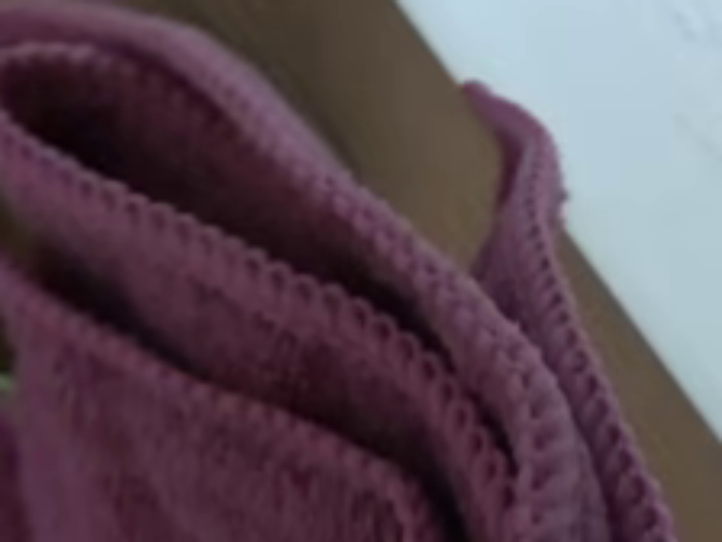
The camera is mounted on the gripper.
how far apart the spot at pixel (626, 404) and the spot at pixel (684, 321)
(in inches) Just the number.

1.8

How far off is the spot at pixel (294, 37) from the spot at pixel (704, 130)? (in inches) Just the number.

6.0

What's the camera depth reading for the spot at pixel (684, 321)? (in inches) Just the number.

17.1

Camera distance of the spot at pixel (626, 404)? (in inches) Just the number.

16.6

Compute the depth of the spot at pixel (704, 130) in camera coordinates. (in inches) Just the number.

14.9

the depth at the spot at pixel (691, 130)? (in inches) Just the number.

15.0

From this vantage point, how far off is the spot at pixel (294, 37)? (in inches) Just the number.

13.4

